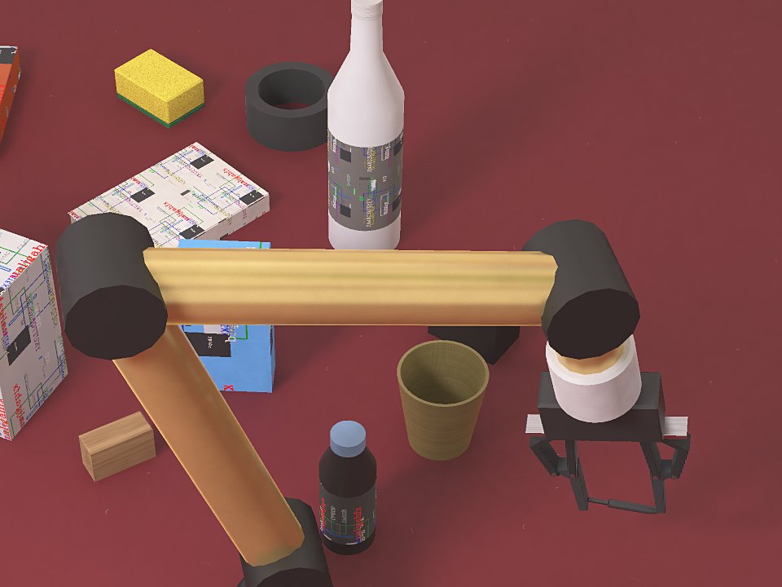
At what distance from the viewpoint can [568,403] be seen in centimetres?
128.9

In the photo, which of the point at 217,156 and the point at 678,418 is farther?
the point at 217,156

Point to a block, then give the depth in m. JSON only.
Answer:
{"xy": [117, 446], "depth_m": 1.557}

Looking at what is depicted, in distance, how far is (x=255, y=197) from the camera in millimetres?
1830

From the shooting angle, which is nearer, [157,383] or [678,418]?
[157,383]

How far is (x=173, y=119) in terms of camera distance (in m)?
1.949

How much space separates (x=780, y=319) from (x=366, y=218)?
43.5 cm

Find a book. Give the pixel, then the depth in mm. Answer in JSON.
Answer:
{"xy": [184, 199], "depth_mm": 1826}

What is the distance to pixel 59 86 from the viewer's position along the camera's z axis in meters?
2.006

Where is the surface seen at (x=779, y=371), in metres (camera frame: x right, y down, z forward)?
(0.384, 0.077, 1.692)

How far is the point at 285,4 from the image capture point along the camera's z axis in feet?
7.013

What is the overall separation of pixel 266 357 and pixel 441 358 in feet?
0.547

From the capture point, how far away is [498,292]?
3.874 feet

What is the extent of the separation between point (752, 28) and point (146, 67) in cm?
74.6

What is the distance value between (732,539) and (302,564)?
41.8cm

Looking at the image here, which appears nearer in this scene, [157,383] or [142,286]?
[142,286]

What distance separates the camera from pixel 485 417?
164.0cm

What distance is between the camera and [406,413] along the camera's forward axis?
157.2 centimetres

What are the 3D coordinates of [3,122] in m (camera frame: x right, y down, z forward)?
(-0.438, -0.193, 1.939)
